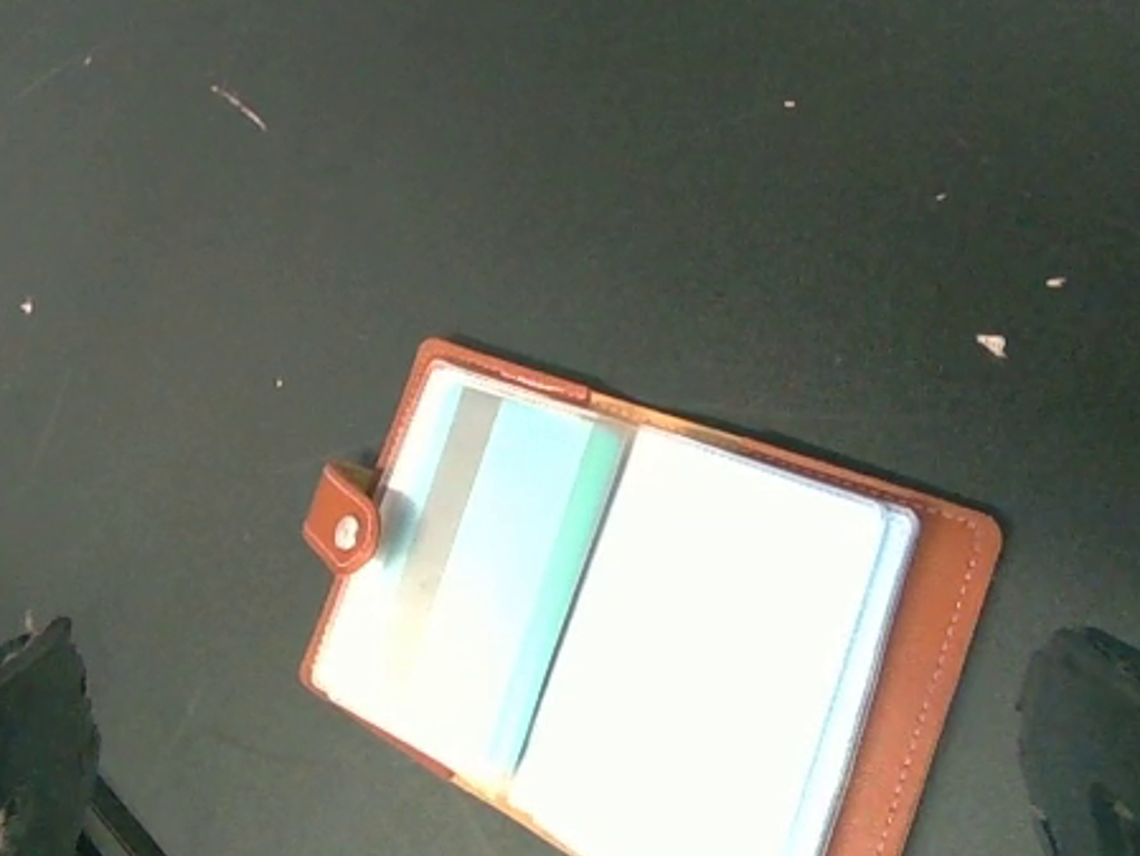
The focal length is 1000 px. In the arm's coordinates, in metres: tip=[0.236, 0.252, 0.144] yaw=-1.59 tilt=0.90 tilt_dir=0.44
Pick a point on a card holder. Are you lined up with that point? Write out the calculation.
Card holder: at (958, 539)
Spot straight below the gripper: (864, 680)
Gap right in the image ≈ 0.020 m
Gap up in the image ≈ 0.027 m
Image right, in the arm's axes = (cos(yaw), sin(yaw)) = (cos(-1.59), sin(-1.59)) = (-0.019, -1.000)
Image up, in the arm's axes = (-sin(yaw), cos(yaw)) = (1.000, -0.019)
Move = gap right × image right + gap up × image up = 0.020 × (-0.019, -1.000) + 0.027 × (1.000, -0.019) = (0.027, -0.021) m
Target = tip + move = (0.236, 0.252) + (0.027, -0.021) = (0.263, 0.231) m
Length of the move = √(0.027² + (-0.021)²) = 0.034 m
Lined up (within 0.02 m)? 0.034 ≥ 0.02, so no
